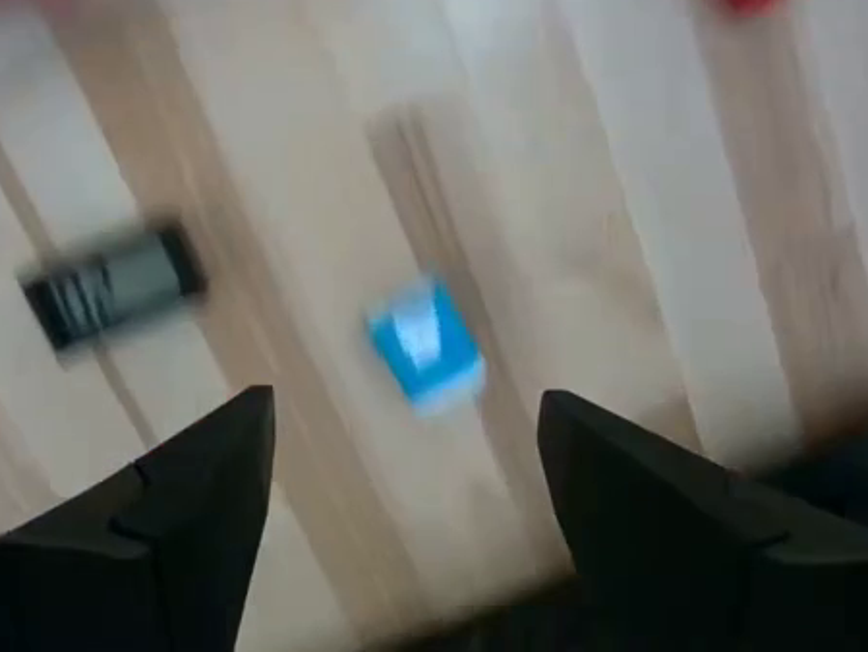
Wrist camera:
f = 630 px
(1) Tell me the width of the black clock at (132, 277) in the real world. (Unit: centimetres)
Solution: It's about 3 centimetres across.
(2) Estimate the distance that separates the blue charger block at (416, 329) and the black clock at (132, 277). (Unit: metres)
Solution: Approximately 0.11 metres.
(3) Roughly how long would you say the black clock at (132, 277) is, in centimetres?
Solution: Best guess, 6 centimetres.
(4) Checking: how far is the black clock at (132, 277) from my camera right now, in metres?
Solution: The depth is 0.24 metres.
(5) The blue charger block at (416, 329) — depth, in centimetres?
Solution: That's 23 centimetres.
